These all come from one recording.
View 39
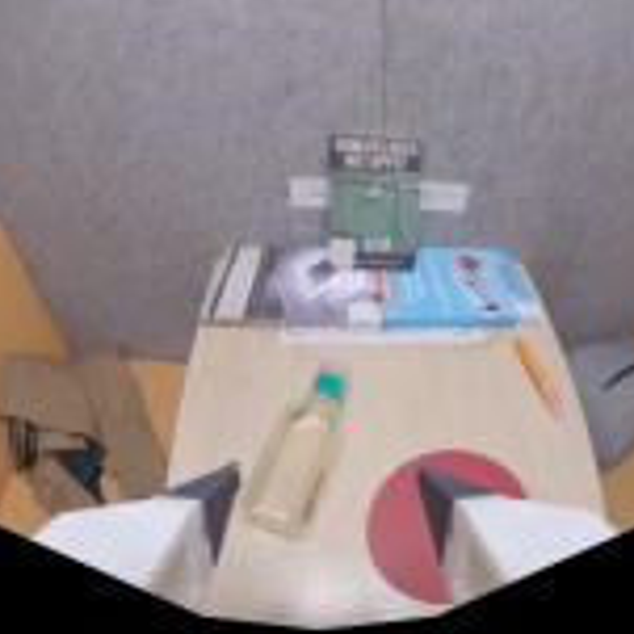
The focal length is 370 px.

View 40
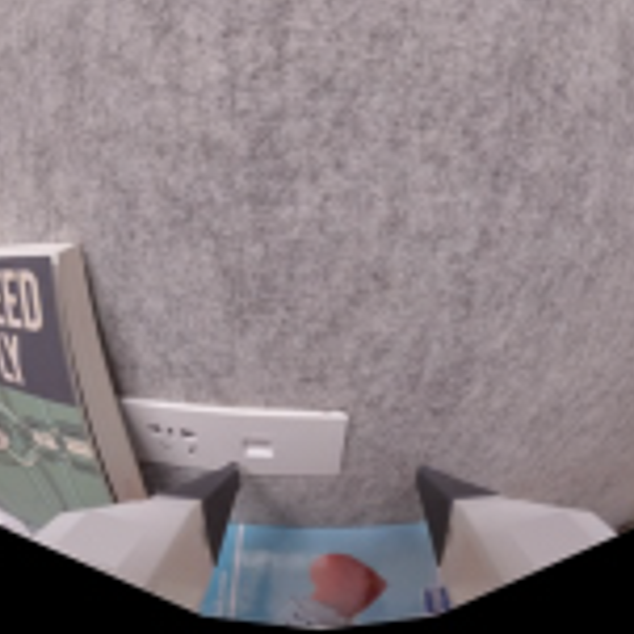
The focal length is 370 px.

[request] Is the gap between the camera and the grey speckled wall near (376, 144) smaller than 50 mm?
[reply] nope
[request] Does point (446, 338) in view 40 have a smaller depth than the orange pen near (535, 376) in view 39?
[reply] yep
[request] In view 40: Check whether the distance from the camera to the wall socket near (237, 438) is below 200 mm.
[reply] yep
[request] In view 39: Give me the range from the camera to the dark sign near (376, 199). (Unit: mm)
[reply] 530 mm
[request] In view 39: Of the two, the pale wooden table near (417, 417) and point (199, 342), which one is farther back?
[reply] point (199, 342)
